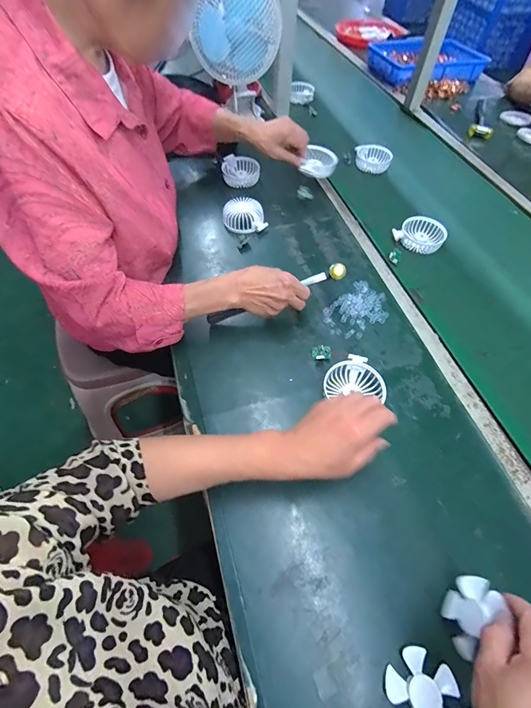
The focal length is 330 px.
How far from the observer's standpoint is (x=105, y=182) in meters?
0.447

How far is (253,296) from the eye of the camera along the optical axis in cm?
52.2

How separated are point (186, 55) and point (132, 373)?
1.020 meters

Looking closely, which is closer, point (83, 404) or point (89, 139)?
point (89, 139)

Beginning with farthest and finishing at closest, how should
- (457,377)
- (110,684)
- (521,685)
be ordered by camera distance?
(457,377) → (521,685) → (110,684)

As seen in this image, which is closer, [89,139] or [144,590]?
[144,590]

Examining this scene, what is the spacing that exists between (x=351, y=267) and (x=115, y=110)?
0.452 meters

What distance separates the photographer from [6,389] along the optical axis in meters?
1.251

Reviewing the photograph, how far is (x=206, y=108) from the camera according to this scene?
74.1cm

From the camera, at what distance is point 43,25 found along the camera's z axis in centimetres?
37.3

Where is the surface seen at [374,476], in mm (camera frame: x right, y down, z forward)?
(149, 168, 459)

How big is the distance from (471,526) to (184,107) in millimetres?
909

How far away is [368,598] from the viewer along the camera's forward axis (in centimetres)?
38.7

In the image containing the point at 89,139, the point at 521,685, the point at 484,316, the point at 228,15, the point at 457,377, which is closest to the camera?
the point at 521,685

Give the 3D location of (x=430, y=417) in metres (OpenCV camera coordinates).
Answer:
(0.247, 0.095, 0.501)

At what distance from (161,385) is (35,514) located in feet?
2.031

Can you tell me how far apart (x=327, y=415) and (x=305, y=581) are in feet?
0.664

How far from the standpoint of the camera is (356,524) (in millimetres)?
425

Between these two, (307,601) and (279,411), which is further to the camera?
(279,411)

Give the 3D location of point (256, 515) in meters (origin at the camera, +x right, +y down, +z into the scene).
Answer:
(-0.012, 0.210, 0.434)

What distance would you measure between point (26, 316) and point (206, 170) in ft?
3.447

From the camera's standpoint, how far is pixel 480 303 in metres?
0.628

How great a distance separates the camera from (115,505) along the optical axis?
33.3 cm
